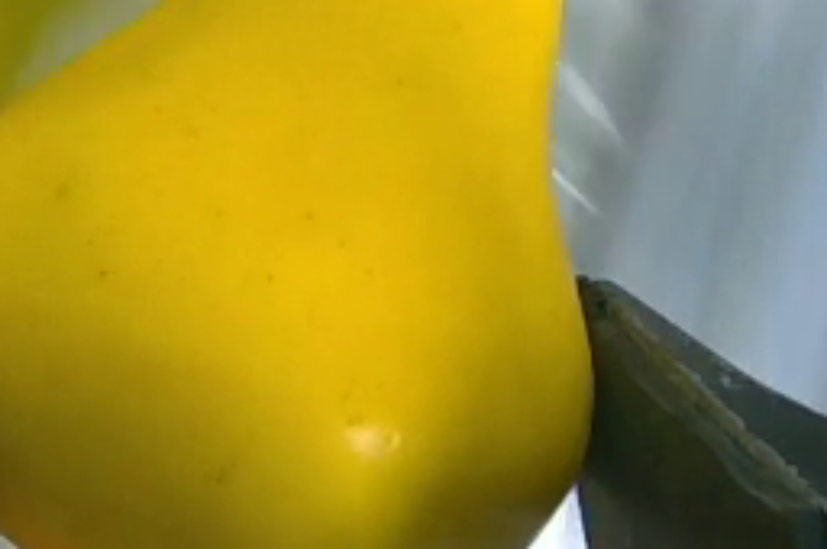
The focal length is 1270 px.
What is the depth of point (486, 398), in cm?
11.3
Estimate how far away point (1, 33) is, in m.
0.275
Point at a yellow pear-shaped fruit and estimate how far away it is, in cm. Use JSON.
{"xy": [237, 301], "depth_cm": 10.9}
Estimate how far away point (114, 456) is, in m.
0.108
